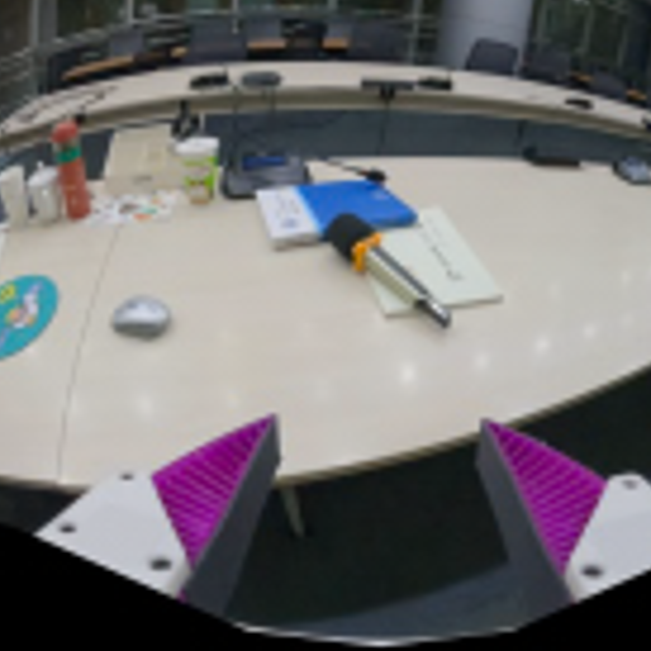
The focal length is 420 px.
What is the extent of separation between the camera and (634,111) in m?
2.611

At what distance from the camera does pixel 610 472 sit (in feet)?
3.814

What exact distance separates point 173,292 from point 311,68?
6.736ft

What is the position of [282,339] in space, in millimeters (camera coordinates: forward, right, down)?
(588, -61, 21)

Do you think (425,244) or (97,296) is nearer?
(97,296)

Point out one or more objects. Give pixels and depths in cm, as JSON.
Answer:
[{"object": "small grey mouse", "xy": [144, 315], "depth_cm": 56.2}, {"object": "pale table", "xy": [563, 311], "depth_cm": 64.1}]

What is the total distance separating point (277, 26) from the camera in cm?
382.7

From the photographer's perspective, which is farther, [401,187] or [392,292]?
[401,187]

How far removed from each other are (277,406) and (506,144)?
3957 millimetres

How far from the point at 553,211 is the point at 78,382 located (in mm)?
1093

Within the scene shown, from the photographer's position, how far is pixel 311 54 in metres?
2.747

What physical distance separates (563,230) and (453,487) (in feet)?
2.862

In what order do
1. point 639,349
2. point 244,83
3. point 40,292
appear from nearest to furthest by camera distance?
point 639,349
point 40,292
point 244,83

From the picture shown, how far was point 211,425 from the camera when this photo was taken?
0.480 meters

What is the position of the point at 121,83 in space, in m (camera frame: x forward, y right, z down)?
(2.015, -1.333, -1.415)

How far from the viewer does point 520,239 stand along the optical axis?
0.810m

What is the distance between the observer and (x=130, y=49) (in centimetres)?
339.6

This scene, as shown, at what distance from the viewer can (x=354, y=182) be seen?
0.904 metres
